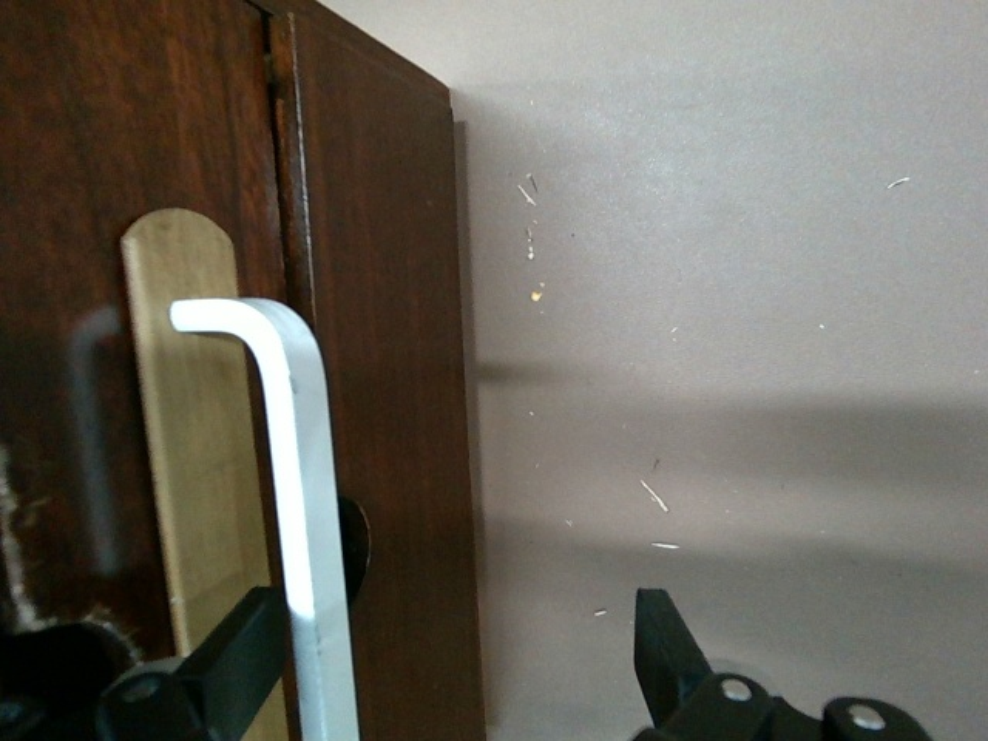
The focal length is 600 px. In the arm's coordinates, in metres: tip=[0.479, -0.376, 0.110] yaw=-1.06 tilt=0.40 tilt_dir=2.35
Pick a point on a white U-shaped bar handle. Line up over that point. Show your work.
White U-shaped bar handle: pixel (283, 346)
Going straight down, the gripper lands at: (574, 467)
Error right in the picture ≈ -0.022 m
Error up in the picture ≈ 0.075 m
Picture right, in the arm's axes = (cos(yaw), sin(yaw)) = (cos(-1.06), sin(-1.06)) = (0.489, -0.872)
Picture up, in the arm's axes = (-sin(yaw), cos(yaw)) = (0.872, 0.489)
Move = error right × picture right + error up × picture up = -0.022 × (0.489, -0.872) + 0.075 × (0.872, 0.489) = (0.055, 0.056) m
New position = tip + move = (0.479, -0.376) + (0.055, 0.056) = (0.534, -0.320) m
Distance to move = √(0.055² + 0.056²) = 0.078 m
Lined up to begin with (within 0.02 m)? 0.078 ≥ 0.02, so no
